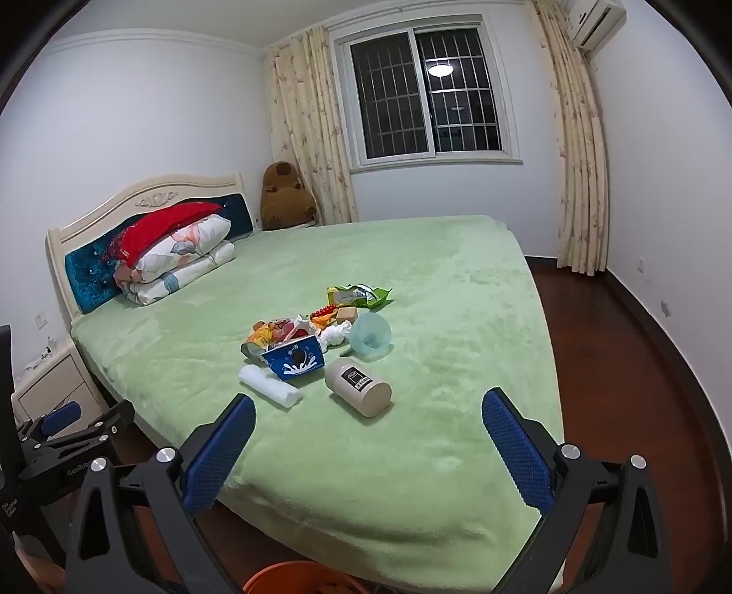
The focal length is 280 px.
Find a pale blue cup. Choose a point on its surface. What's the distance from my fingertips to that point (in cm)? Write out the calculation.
Where the fingertips would meet: pixel (371, 394), depth ≈ 12.9 cm
Pale blue cup: pixel (372, 336), depth ≈ 43.4 cm
Ahead = object depth − fingertip depth = 43.4 − 12.9 = 30.5 cm
Right of the fingertips ≈ 0.3 cm
Down from the fingertips ≈ -0.6 cm
Total distance = √(ahead² + right² + down²) = √(30.5² + 0.3² + (-0.6)²) = 30.5 cm
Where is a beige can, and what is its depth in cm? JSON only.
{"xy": [359, 386], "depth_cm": 30.5}
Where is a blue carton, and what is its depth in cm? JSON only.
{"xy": [295, 359], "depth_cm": 38.4}
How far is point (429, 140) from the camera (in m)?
2.10
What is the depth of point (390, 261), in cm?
91.8
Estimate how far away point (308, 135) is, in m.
2.22
